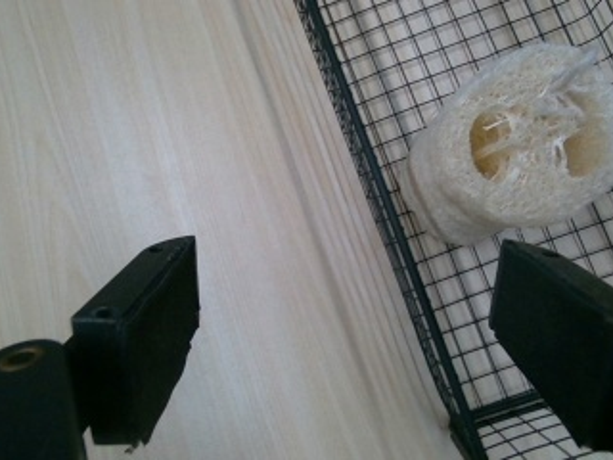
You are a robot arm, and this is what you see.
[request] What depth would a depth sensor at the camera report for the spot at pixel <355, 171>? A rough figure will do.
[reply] 228 millimeters
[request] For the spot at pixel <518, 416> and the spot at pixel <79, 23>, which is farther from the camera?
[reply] the spot at pixel <79, 23>
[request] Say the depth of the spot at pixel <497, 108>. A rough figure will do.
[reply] 144 millimeters
